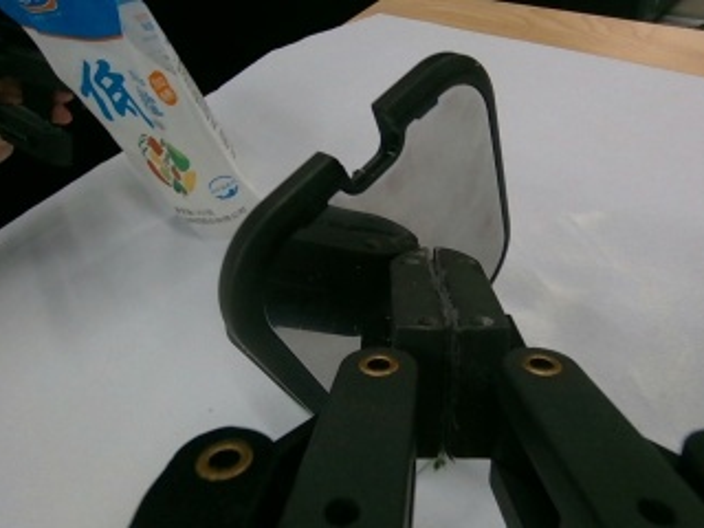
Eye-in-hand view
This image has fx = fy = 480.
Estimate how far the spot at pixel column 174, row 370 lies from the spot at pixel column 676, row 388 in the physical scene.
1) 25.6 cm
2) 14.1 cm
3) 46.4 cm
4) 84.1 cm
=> 1
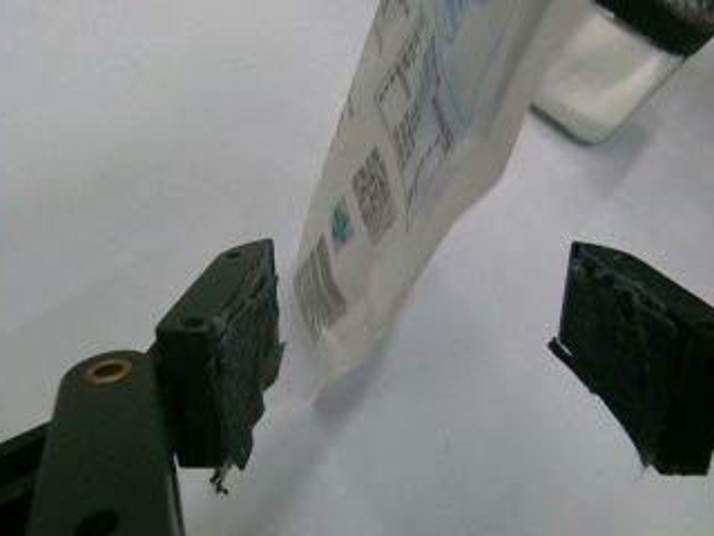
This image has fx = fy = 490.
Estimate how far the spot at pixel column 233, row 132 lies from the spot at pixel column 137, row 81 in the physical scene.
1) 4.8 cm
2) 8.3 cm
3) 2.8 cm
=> 1
